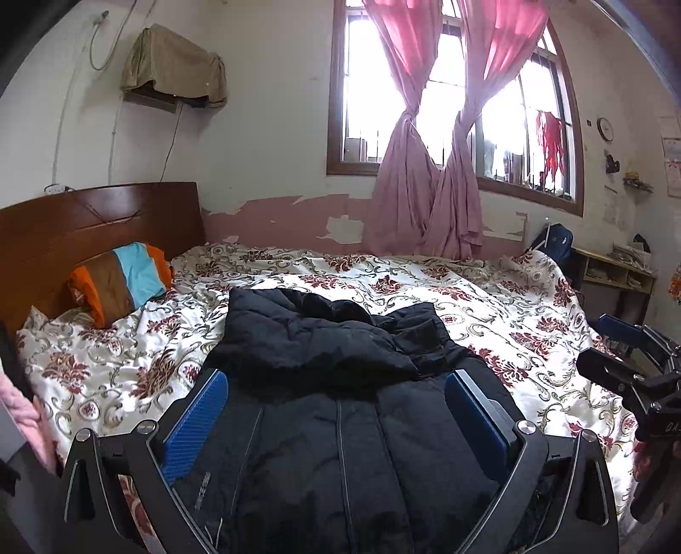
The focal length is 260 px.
Input: What is the Euclidean distance between the surface at (x=528, y=284) and the surface at (x=526, y=402), in m? Leave out the unit.
Output: 0.99
Input: Judging by depth only, is the surface at (x=528, y=284) nearer to the viewer than the surface at (x=282, y=211)?
Output: yes
Input: Judging from the image, how far is the surface at (x=378, y=146) from the surface at (x=464, y=117), in m? Leave out the unit.
Output: 0.55
Input: please estimate depth for the surface at (x=356, y=200)
[m] Leave out the unit.
Output: 1.38
